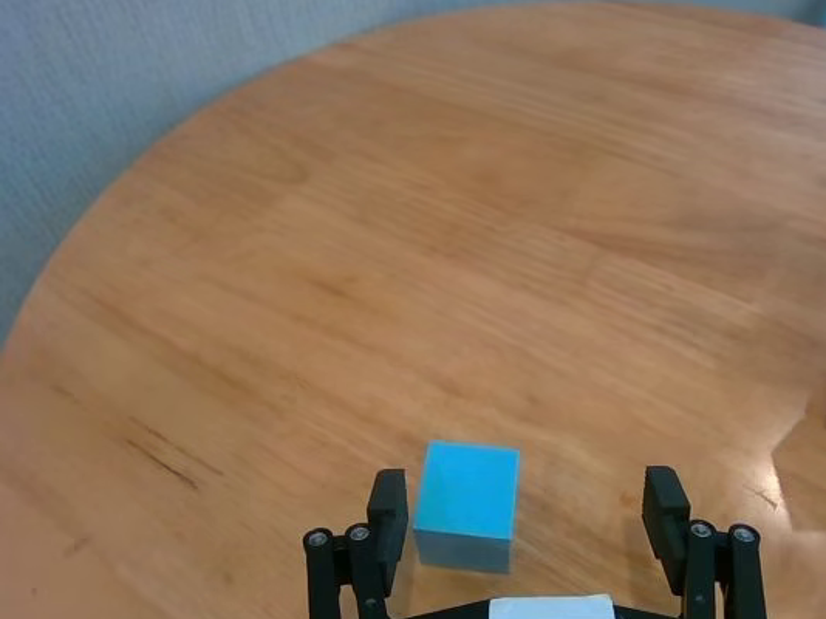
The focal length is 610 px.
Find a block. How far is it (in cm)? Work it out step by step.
Position in the image: (469, 503)
Edge pixels: (460, 568), (472, 445)
Apparent size = √((472 - 460)² + (568 - 445)²) = 124 px
Real size ≈ 4.0 cm
Distance = focal length · real size / apparent size = 610 · 4.0 / 124 = 19.7 cm
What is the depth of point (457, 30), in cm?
46.1
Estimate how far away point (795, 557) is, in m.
0.20
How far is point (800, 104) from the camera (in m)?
0.39
